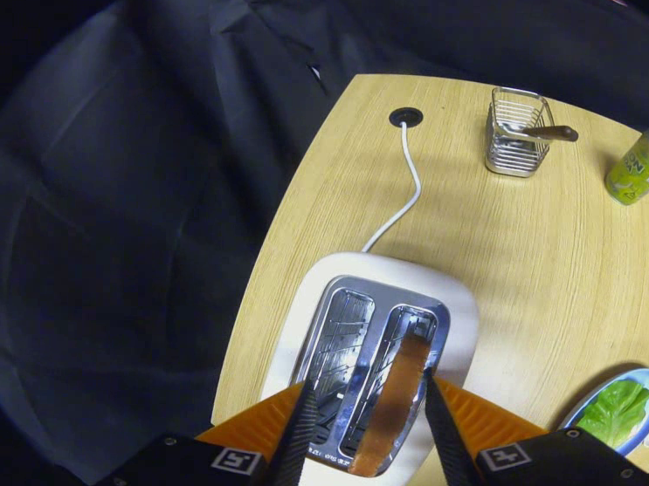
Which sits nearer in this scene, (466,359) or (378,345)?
(466,359)

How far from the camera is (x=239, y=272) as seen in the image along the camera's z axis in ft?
2.618

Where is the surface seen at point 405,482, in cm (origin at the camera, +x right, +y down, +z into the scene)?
(4.7, 19.0, 12.3)

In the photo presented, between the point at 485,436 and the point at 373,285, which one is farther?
the point at 373,285

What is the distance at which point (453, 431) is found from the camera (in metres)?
0.077

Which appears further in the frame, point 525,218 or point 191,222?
point 191,222

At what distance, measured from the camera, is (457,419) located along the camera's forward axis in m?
0.086

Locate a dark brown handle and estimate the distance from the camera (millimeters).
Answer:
[545, 130], 196 millimeters

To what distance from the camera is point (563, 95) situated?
349 millimetres

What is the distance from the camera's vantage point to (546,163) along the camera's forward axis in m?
0.312

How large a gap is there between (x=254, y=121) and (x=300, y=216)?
1.499 ft

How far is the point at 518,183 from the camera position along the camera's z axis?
0.322m

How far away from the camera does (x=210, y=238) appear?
0.702 m

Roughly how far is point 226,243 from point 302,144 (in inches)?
16.83

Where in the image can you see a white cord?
(406,151)

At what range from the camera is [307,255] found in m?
0.408

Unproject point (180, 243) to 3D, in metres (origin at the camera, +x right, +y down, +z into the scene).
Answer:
(-0.341, -0.005, 0.617)

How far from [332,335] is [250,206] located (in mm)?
707

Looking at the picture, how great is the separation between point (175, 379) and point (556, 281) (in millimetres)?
814
